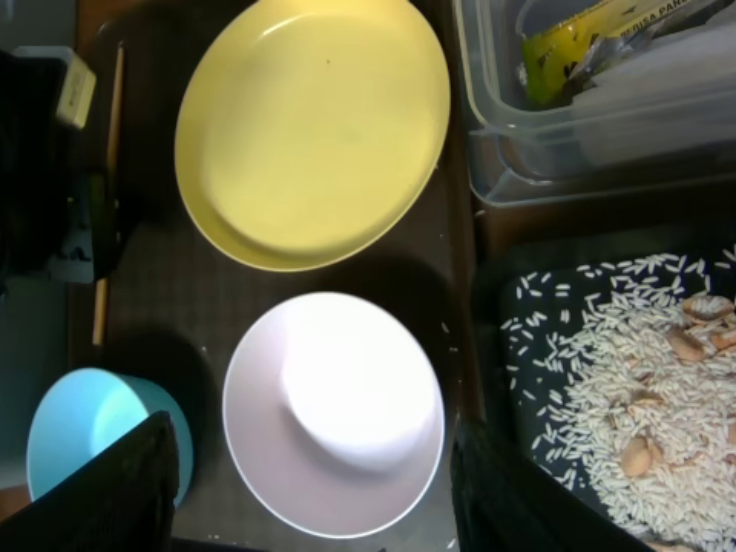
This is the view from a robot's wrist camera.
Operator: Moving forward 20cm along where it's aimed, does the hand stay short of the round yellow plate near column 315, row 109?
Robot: Yes
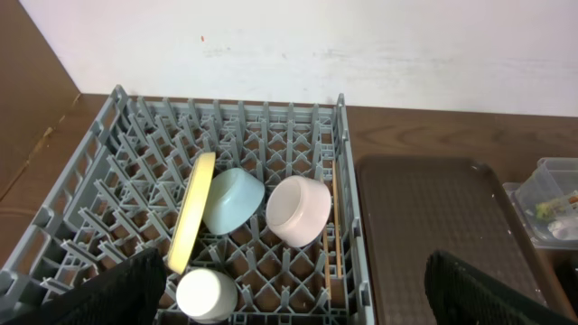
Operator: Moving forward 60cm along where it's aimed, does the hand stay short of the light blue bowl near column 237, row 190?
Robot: No
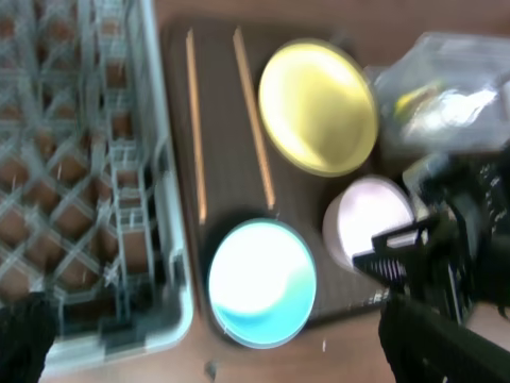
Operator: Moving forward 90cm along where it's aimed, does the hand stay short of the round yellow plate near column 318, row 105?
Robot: No
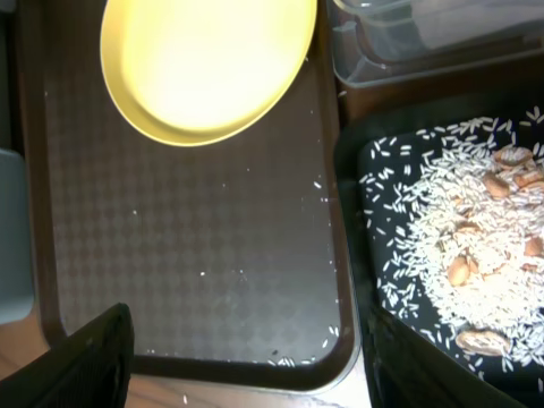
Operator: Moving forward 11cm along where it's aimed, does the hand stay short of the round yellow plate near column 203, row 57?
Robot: Yes
